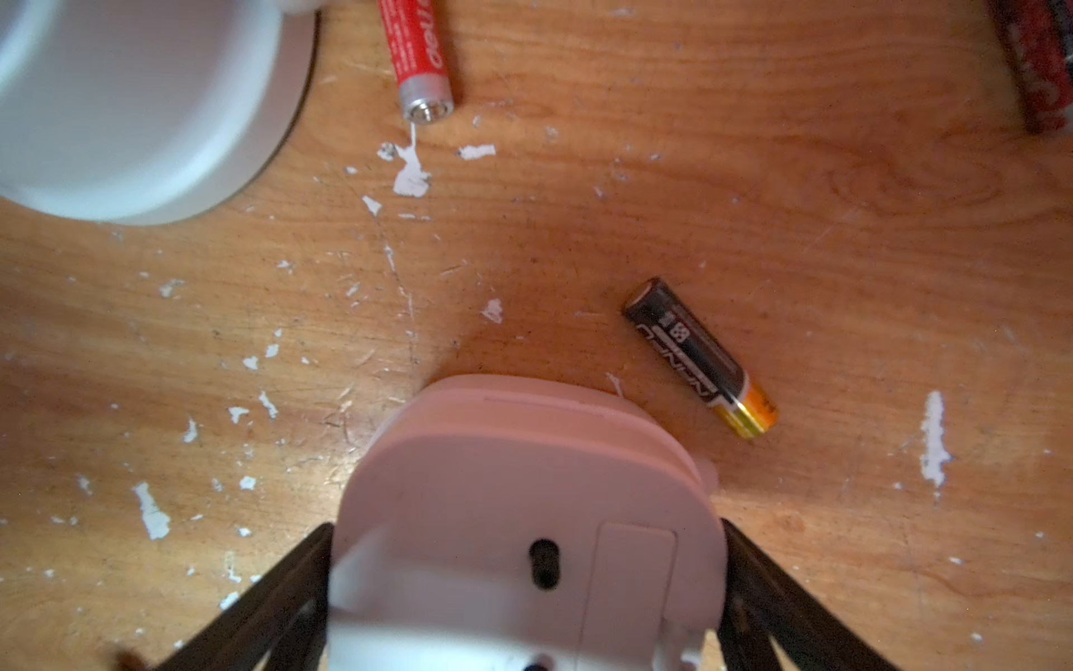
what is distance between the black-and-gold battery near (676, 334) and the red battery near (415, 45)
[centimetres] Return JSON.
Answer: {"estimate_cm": 10}
